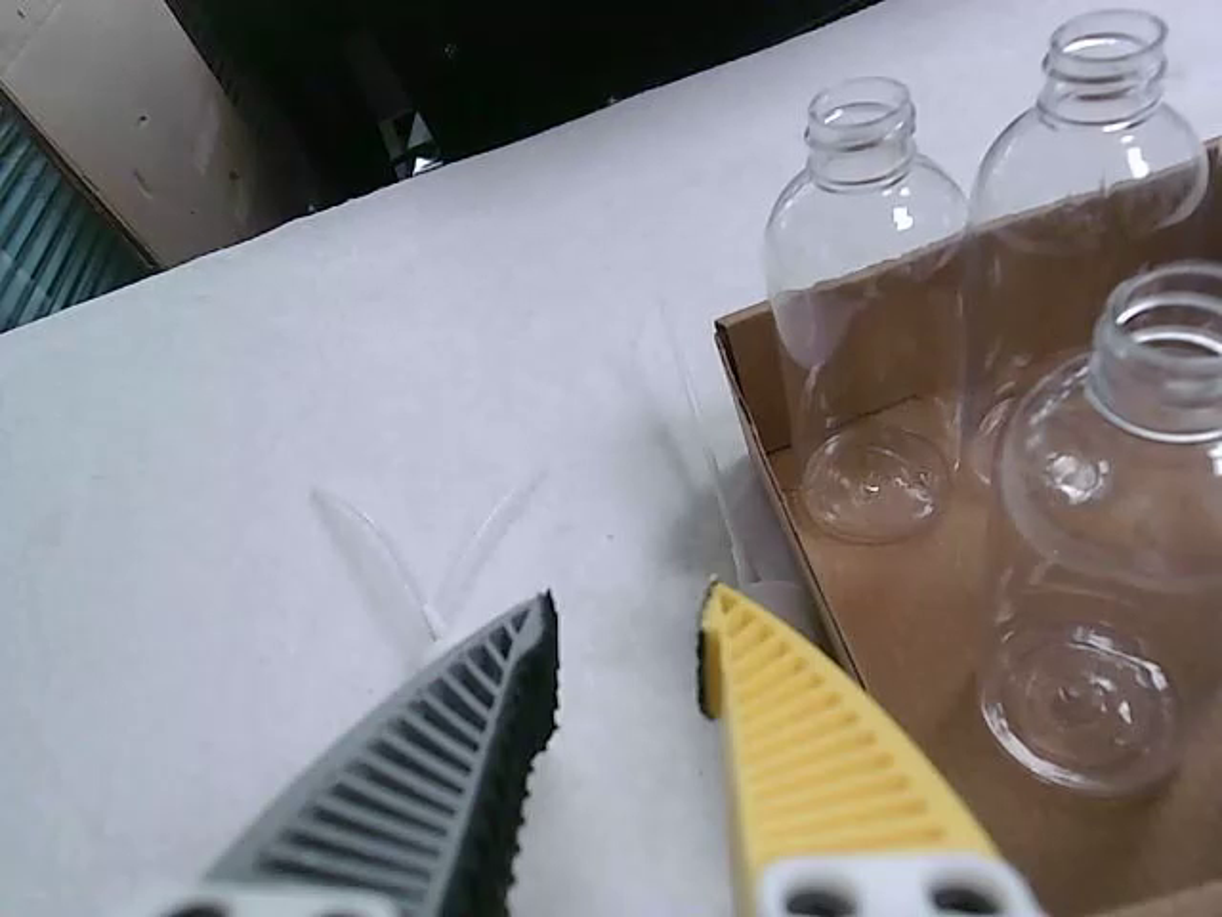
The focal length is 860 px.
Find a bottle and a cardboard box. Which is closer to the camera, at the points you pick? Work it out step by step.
Bottle: pixel (867, 335), depth ≈ 18.7 cm
Cardboard box: pixel (902, 619), depth ≈ 21.2 cm
Comparison: 18.7 < 21.2
Answer: bottle
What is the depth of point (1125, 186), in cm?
15.8
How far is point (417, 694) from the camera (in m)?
0.10
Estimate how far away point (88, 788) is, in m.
0.25
